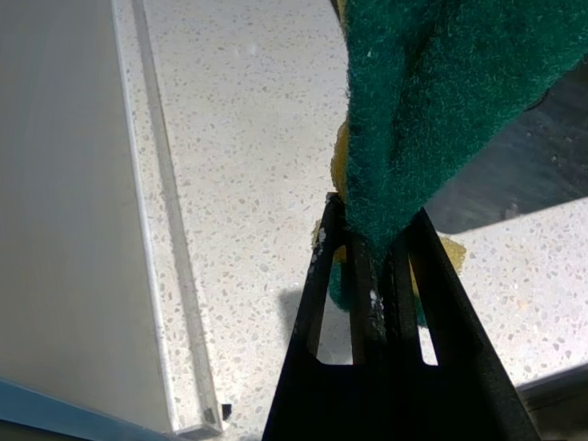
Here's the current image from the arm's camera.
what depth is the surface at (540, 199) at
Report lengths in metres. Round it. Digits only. 0.34
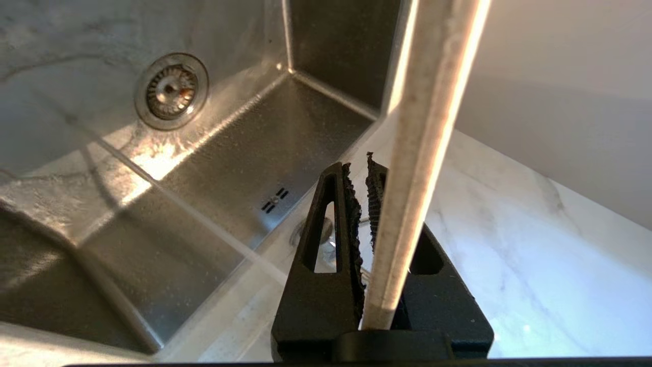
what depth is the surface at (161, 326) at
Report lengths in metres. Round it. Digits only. 0.41
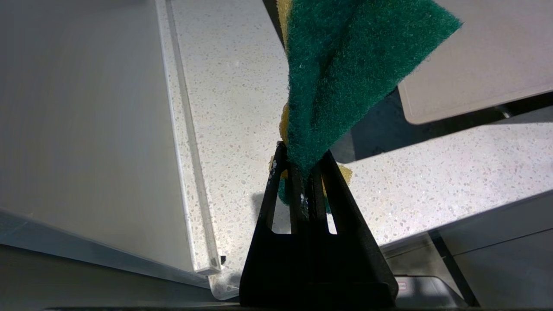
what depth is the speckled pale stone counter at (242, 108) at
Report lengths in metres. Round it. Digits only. 0.38
